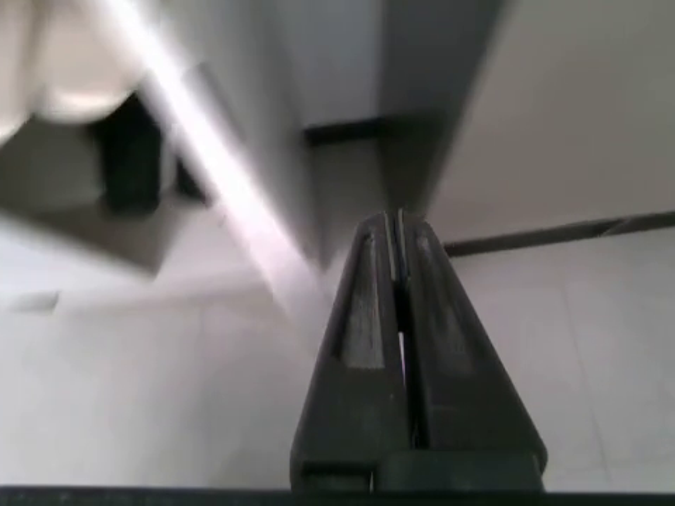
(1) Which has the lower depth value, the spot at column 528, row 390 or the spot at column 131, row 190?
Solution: The spot at column 131, row 190.
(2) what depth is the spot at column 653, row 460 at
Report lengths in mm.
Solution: 888 millimetres.
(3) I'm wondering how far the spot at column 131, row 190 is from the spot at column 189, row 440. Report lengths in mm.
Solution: 592 millimetres.
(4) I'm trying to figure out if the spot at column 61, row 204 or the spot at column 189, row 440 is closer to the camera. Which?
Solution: The spot at column 61, row 204.
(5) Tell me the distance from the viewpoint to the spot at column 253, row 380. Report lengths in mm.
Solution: 984 millimetres.
